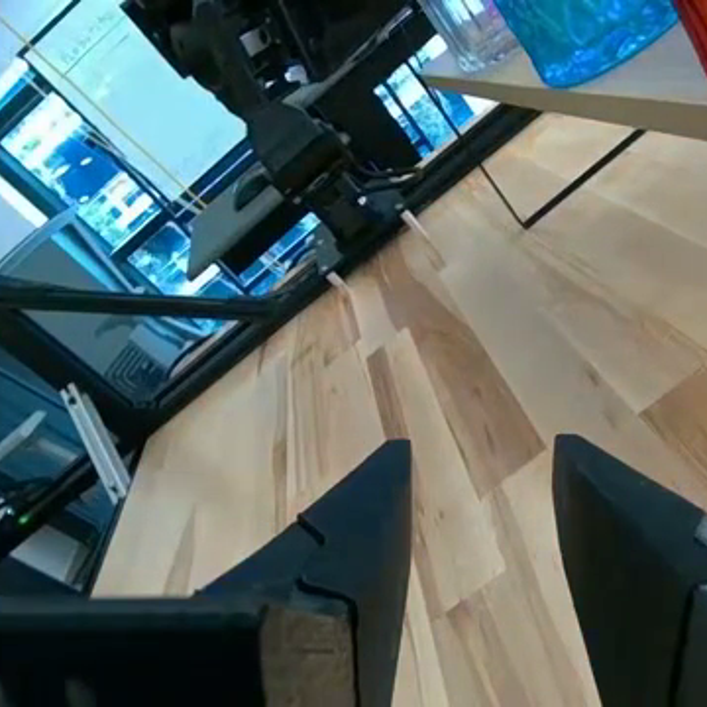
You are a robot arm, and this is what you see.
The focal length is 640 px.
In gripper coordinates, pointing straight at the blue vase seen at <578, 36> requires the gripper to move up.
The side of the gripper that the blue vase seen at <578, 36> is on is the right.
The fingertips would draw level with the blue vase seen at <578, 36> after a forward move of 5.1 in.
